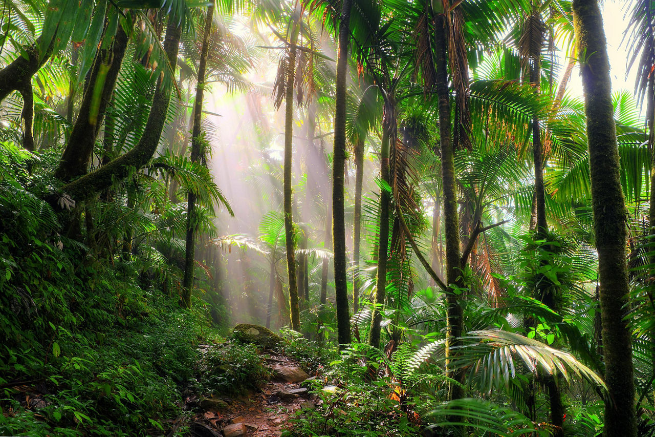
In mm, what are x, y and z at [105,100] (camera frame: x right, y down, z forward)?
(-3406, -1803, 5414)

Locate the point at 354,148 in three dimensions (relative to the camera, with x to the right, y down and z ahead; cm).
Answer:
(63, -162, 818)

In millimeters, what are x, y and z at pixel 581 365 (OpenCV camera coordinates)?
(1586, 919, 2211)

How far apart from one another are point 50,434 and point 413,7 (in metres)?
5.80

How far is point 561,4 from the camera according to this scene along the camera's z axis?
6.52m

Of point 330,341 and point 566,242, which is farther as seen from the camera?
point 330,341

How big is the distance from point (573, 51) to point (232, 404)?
22.4 ft

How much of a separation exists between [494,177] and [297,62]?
5.36 meters

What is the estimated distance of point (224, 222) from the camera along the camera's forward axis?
86.7ft

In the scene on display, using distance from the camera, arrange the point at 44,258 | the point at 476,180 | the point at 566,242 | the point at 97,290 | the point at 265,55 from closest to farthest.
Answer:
the point at 44,258
the point at 97,290
the point at 566,242
the point at 476,180
the point at 265,55

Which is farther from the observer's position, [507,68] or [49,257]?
[507,68]

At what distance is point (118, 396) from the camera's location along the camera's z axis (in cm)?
282

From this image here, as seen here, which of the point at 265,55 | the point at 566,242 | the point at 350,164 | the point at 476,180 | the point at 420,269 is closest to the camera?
the point at 566,242

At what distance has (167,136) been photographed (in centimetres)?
1780

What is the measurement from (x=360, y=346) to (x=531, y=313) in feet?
5.99

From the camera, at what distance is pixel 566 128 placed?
5312mm

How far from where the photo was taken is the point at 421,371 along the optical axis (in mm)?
4375

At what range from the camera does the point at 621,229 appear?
254 centimetres

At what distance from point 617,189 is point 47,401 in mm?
4427

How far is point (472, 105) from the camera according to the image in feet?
16.6

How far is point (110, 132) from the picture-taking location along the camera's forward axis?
5.98m

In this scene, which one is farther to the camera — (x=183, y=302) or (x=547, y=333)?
(x=183, y=302)

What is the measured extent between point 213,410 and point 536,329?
3.49m
